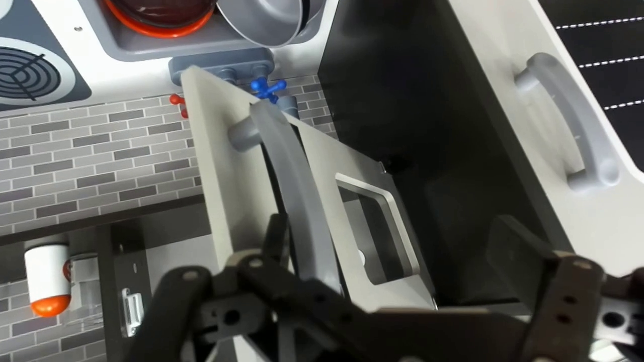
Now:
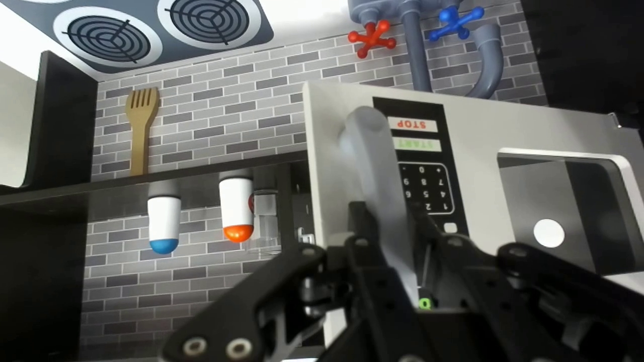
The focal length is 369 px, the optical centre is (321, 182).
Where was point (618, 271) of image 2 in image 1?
[397, 281]
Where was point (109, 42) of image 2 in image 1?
out of view
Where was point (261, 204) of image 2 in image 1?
[82, 270]
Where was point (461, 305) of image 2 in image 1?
on the gripper
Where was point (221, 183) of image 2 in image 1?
[27, 253]
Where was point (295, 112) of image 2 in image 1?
[120, 169]
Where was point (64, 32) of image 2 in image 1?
out of view
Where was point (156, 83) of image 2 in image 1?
out of view
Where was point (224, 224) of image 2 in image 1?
[32, 299]
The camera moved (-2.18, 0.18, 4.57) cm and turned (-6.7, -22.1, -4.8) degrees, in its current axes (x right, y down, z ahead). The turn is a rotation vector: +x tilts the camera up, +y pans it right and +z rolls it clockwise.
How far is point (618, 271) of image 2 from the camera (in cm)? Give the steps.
Same point in image 1: (397, 281)
Lens distortion: small
Corrected for the turn = (397, 281) rotated by (6.7, 22.1, 4.8) degrees = (554, 261)
Shift in x = 554 - 618 = -64 px
Pixels from centre = 554 - 321 = 233 px
Depth = (focal length × move right - pixels from centre × move ahead) / shift = (369 × (-2.18) - 233 × 4.57) / (-64) = (-804.42 - 1064.81) / (-64) = -1869.23 / (-64) = 29.2 cm
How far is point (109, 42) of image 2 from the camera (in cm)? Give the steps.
Same point in image 1: out of view, so can't triangulate
Estimated depth ≈ 45.7 cm
